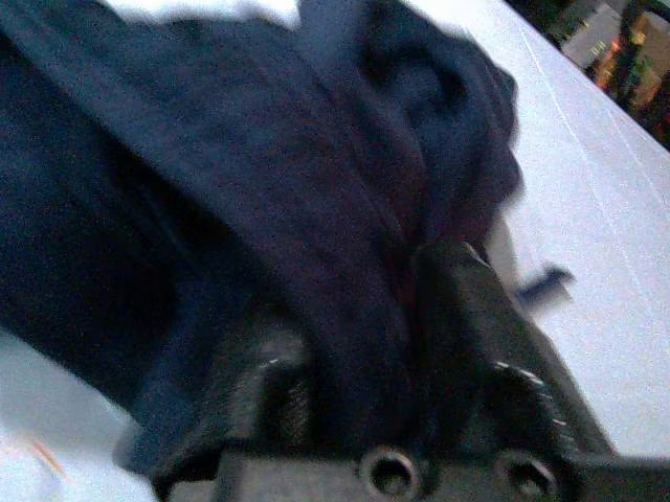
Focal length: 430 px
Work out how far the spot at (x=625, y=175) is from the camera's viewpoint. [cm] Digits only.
42

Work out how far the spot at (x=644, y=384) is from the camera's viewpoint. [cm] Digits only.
25

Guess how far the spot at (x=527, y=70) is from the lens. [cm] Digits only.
45

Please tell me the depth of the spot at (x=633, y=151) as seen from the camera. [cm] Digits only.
48

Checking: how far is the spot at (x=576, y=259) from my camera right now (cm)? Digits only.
29

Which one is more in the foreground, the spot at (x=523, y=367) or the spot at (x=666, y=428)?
spot at (x=523, y=367)

